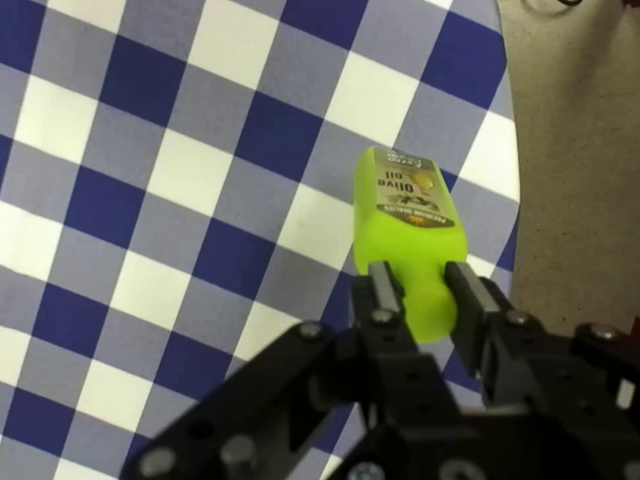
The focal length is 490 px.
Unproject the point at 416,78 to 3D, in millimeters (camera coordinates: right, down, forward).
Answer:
(55, -92, 278)

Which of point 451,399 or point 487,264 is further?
point 487,264

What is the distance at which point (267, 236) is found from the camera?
0.30 m

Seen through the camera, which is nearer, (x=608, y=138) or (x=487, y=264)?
(x=487, y=264)

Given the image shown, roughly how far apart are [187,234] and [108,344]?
0.310 ft

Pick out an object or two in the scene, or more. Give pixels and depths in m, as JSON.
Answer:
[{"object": "gingham-covered worktop", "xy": [167, 167], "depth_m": 0.299}, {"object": "yellow-green olive oil bottle", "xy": [411, 234], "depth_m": 0.169}]

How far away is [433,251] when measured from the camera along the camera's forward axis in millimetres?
167

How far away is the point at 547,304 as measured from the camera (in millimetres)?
1074

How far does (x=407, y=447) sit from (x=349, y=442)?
270mm

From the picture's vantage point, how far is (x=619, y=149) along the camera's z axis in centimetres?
99.3

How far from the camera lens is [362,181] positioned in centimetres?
21.2

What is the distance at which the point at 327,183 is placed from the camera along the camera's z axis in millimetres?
294

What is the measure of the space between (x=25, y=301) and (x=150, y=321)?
0.08 meters

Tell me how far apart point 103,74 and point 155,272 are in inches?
4.83

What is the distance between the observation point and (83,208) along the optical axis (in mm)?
308

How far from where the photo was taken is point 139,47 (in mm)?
286

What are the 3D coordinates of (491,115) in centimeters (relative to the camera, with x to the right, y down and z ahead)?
(9.8, -7.2, 28.0)

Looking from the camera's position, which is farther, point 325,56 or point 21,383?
point 21,383
